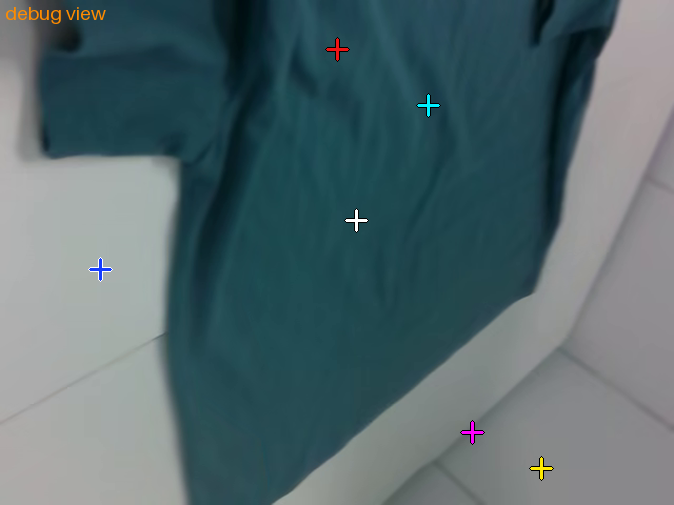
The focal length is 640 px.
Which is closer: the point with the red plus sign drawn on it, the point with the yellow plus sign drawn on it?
The point with the red plus sign drawn on it.
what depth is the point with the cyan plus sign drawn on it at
18.1 inches.
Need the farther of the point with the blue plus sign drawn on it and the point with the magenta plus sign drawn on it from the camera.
The point with the magenta plus sign drawn on it.
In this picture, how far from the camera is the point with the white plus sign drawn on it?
18.8 inches.
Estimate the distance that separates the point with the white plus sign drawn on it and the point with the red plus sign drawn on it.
5.8 inches.
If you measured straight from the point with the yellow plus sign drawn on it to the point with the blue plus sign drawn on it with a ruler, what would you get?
34.6 inches.
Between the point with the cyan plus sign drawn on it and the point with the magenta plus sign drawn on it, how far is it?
28.9 inches.
